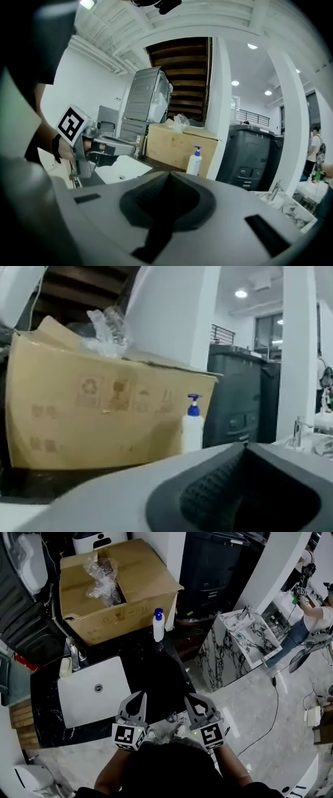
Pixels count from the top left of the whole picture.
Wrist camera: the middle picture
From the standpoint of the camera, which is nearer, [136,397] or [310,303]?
[136,397]

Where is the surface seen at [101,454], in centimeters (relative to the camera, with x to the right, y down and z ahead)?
(-16.0, 13.2, 44.8)

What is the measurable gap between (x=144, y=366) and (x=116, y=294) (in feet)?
6.144

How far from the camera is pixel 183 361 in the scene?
0.808 m

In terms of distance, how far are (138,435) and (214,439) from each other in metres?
0.662

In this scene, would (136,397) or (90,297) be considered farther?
(90,297)

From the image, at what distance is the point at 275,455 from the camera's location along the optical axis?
84 mm

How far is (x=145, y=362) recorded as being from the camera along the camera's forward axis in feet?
1.397

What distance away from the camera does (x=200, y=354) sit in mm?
772

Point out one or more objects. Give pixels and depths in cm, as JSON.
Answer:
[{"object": "bag", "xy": [108, 330], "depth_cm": 53.9}]

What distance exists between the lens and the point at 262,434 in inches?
50.36

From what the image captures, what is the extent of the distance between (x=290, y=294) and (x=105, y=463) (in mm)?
1652

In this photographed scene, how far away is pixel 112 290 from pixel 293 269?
191.8 cm

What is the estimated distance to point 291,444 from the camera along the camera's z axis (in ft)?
2.562

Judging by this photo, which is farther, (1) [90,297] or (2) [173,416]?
(1) [90,297]

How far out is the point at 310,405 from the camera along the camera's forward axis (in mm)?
973

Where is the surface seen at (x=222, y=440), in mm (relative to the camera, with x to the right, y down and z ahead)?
(320, 266, 1028)

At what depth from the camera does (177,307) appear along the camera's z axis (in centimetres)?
93.3
